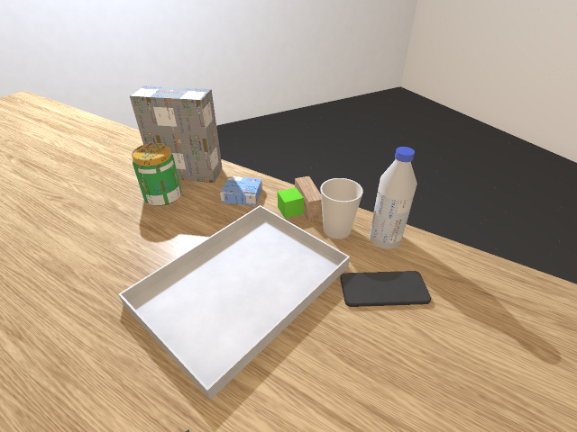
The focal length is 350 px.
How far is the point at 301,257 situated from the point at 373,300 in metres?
0.155

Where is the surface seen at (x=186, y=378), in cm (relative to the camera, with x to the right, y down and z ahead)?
(-14.2, 22.5, 48.8)

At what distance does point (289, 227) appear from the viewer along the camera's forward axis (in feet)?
2.331

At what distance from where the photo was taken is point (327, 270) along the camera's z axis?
2.099ft

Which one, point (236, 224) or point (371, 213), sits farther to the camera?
point (371, 213)

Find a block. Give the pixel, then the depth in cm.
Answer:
(309, 198), 72.7 cm

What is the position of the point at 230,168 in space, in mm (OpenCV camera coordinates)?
(-152, -124, 921)

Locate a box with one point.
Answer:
[181, 128]

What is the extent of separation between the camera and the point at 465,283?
2.035ft

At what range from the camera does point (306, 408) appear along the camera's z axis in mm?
457

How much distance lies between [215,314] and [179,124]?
439mm

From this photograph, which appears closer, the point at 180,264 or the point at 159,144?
the point at 180,264

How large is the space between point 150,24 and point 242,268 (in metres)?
2.416

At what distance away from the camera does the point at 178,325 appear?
55.0 cm

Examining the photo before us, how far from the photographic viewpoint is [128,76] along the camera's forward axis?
2523 millimetres

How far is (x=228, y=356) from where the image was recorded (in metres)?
0.509

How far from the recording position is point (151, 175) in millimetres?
740

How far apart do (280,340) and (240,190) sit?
37.2 centimetres

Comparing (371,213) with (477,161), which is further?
(477,161)

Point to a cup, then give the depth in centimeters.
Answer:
(339,211), 65.4 centimeters
